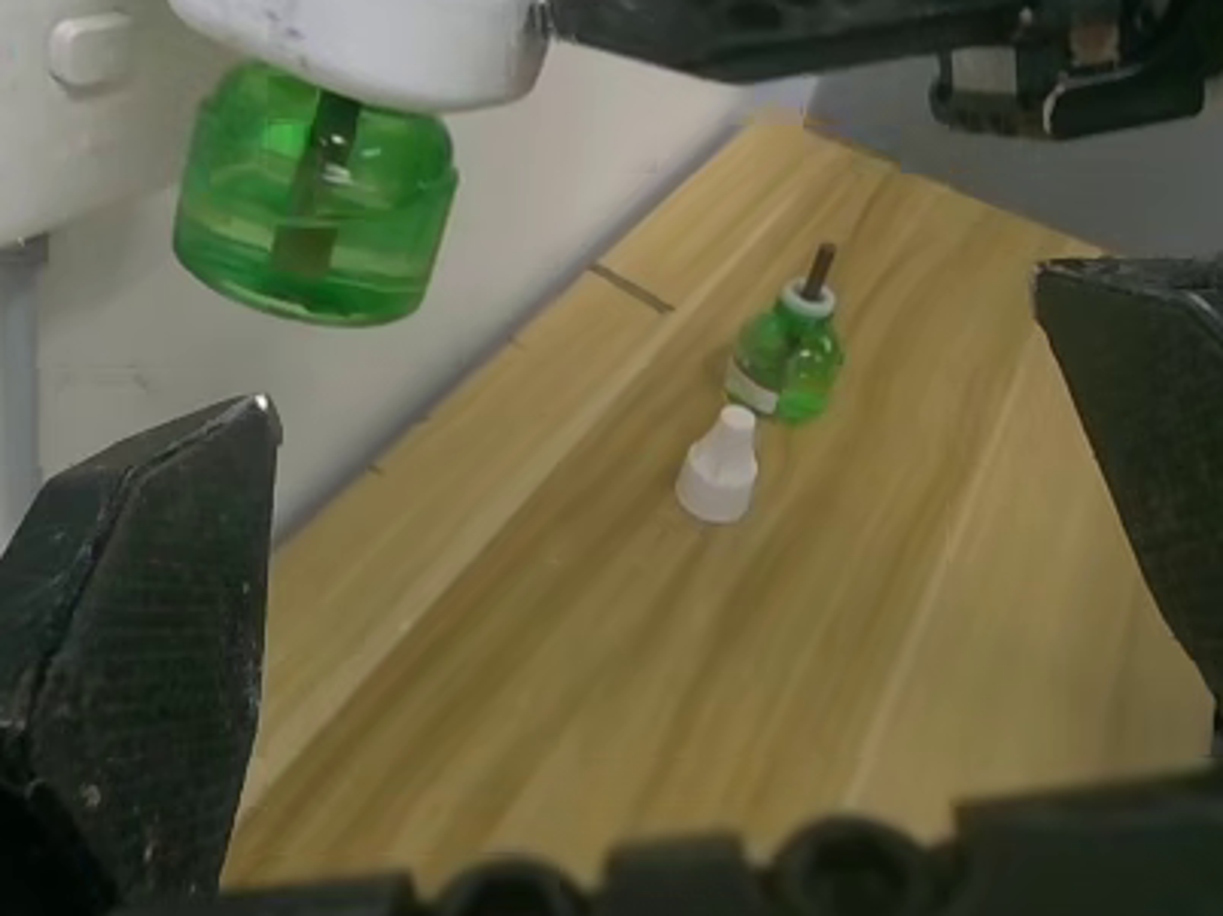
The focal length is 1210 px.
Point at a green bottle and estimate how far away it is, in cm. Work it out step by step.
Pixel: (311, 211)
Edges: (190, 164), (439, 241)
Apparent size = √((439 - 190)² + (241 - 164)²) = 261 px
Real size ≈ 3.9 cm
Depth = focal length · real size / apparent size = 1210 · 3.9 / 261 = 18.1 cm
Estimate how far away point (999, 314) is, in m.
0.58
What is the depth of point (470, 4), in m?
0.16
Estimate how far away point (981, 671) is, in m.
0.39
